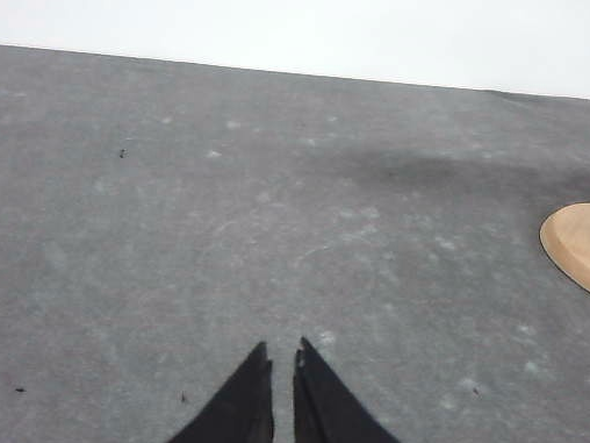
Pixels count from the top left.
(1) Please compare the spot at pixel 481,177 and the spot at pixel 2,40 and say which is nearer to the camera. Return JSON.
Solution: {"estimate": "spot at pixel 481,177"}
(2) what depth is the spot at pixel 364,15 at
In centimetres, please. Return JSON.
Solution: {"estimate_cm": 68.5}
(3) The spot at pixel 423,123: how much farther than the spot at pixel 520,301 (centimetres)? Return JSON.
Solution: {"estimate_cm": 26.4}
(4) Please verify whether the lens is less than 17 centimeters from the spot at pixel 90,201. Return JSON.
Solution: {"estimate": false}
(5) Find the real distance, not the image one, between the spot at pixel 571,401 and the spot at pixel 481,177. In centimetres, please. Return JSON.
Solution: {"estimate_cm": 26.6}
(6) For this image, determine the depth of the spot at pixel 571,401. In centimetres, please. Return JSON.
Solution: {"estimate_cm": 27.9}
